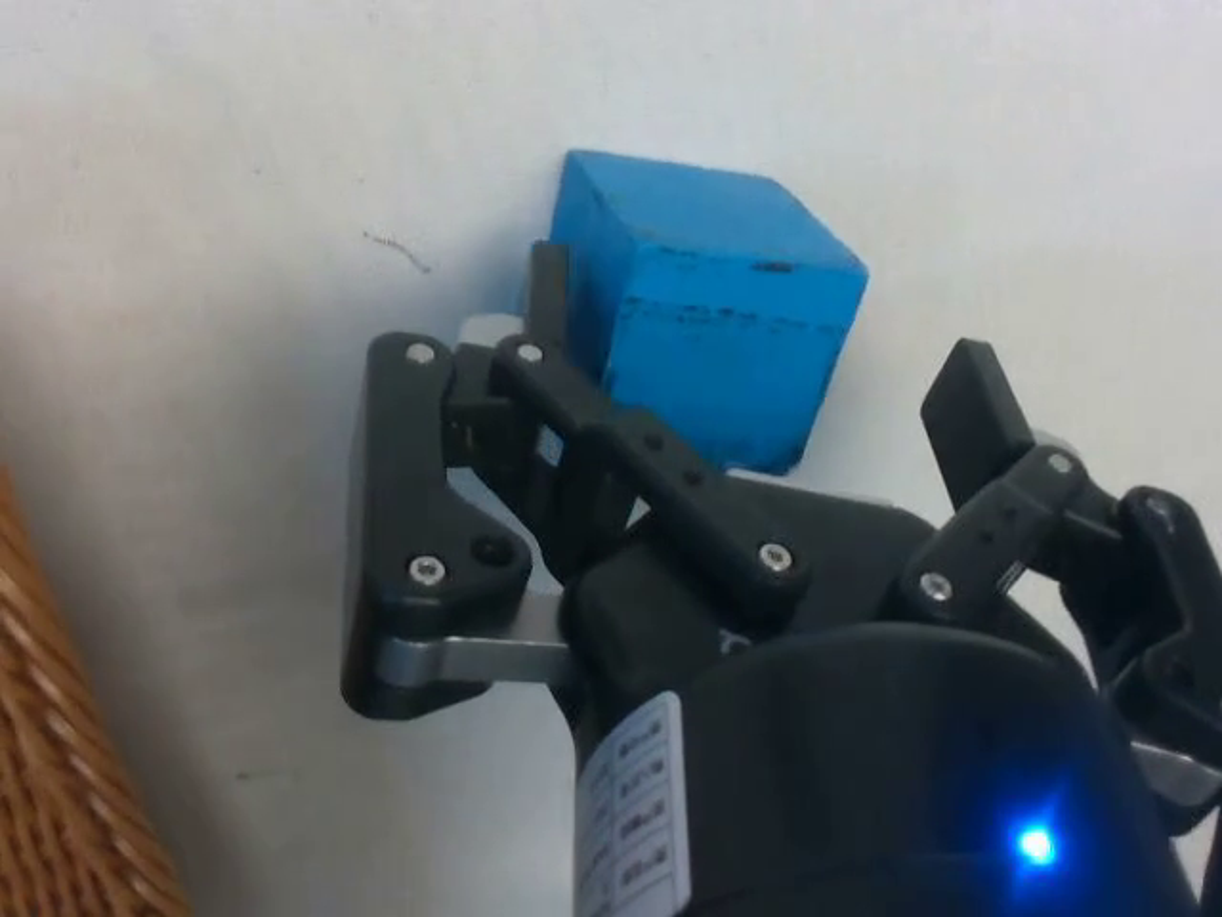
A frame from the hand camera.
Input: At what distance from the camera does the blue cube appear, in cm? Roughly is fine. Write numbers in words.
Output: Twenty-two centimetres
